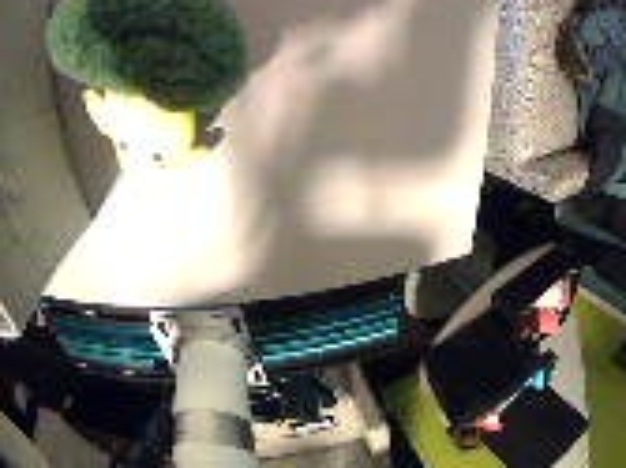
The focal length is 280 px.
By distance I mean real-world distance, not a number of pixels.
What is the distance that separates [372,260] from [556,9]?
952 millimetres

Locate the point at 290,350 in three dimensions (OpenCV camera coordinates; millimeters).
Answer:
(-42, 188, 469)

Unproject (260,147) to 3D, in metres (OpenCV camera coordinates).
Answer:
(-0.051, -0.076, 0.255)

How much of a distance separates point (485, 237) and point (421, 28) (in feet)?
5.053

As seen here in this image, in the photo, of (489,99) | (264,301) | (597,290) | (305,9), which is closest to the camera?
(305,9)

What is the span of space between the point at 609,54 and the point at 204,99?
3.682ft

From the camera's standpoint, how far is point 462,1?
19.5 cm

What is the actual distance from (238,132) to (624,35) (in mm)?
1208

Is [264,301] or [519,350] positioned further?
[519,350]

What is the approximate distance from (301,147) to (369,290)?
257 mm

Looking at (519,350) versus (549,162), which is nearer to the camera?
(549,162)

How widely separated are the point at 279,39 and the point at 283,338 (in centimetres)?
40.8

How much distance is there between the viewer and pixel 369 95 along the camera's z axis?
0.242 meters

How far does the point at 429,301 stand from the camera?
156.4 centimetres

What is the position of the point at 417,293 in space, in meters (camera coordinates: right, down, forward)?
(0.547, 0.351, 1.508)

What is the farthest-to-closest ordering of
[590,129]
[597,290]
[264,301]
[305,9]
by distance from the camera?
[597,290], [590,129], [264,301], [305,9]

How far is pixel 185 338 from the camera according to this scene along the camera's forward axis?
0.403 meters

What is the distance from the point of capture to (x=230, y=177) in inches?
10.48

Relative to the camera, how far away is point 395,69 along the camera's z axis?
23.1 cm

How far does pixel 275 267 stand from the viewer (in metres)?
0.327

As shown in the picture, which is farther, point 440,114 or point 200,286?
point 200,286

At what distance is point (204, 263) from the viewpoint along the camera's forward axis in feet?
1.021

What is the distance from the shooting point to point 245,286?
334 mm
